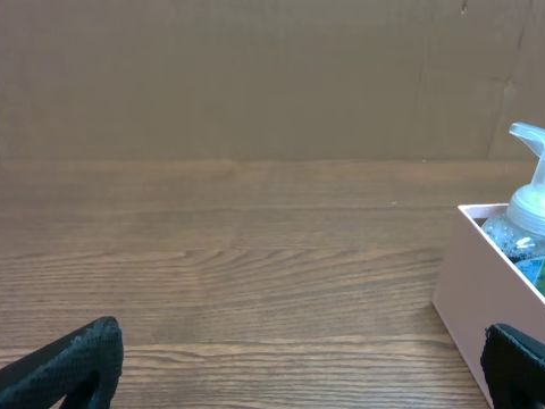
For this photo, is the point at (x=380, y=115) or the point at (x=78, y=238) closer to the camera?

the point at (x=78, y=238)

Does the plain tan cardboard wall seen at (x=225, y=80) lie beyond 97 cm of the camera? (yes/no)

no

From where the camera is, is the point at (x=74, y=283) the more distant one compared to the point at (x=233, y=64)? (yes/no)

no

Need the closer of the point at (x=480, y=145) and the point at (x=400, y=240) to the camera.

the point at (x=400, y=240)

